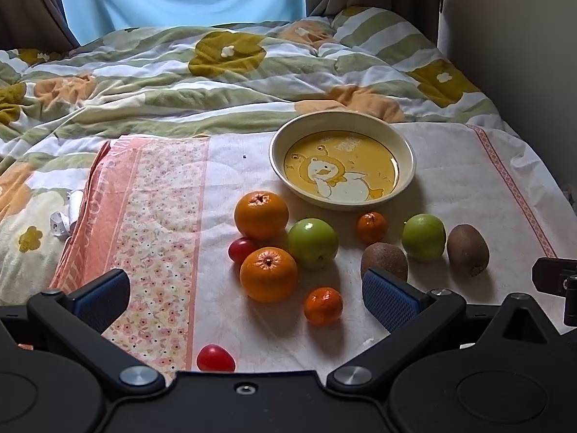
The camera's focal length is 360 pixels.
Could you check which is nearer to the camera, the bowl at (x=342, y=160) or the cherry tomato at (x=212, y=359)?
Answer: The cherry tomato
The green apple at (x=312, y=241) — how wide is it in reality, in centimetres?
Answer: 5.4 cm
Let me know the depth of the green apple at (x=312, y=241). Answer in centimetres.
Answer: 36.9 cm
